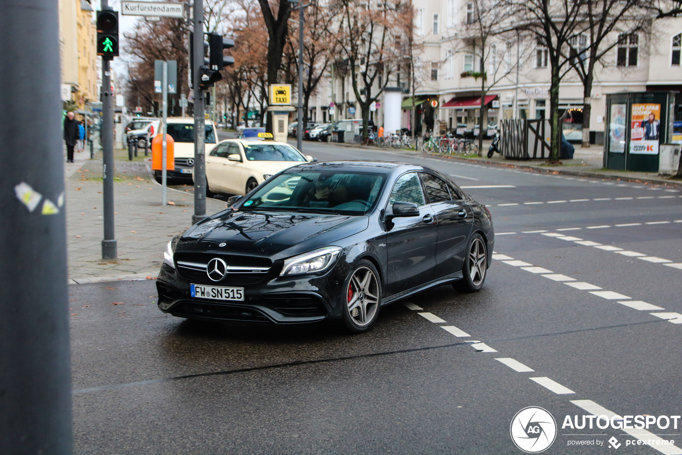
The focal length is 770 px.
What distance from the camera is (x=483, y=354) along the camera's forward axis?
5848 mm

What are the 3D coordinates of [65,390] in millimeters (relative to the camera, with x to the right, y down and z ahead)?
(-880, 519, 2453)

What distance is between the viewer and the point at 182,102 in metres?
50.7

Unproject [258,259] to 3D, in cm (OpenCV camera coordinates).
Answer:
(-64, 24, 590)

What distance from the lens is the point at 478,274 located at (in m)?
8.53

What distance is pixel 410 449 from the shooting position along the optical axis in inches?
157

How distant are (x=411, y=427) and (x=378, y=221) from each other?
2.75m

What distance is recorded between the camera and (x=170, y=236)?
1172 centimetres

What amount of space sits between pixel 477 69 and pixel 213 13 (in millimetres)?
23785

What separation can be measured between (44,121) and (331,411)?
8.97 ft

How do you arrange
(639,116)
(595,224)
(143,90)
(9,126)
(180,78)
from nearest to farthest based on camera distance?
(9,126) → (595,224) → (639,116) → (180,78) → (143,90)

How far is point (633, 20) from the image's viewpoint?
31516mm

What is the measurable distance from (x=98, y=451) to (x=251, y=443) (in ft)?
2.55

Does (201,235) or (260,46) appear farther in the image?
(260,46)

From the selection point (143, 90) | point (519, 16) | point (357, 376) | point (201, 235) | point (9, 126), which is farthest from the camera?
point (143, 90)

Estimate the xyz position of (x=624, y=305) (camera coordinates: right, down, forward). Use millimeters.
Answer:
(2818, 774, 7641)

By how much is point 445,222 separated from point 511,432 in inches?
146

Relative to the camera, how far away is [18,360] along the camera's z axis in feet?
7.73

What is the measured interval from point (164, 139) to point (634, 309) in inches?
429

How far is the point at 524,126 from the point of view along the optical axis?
3494 centimetres

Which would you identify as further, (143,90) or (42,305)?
(143,90)

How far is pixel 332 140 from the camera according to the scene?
213 ft

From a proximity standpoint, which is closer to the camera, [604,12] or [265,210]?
[265,210]
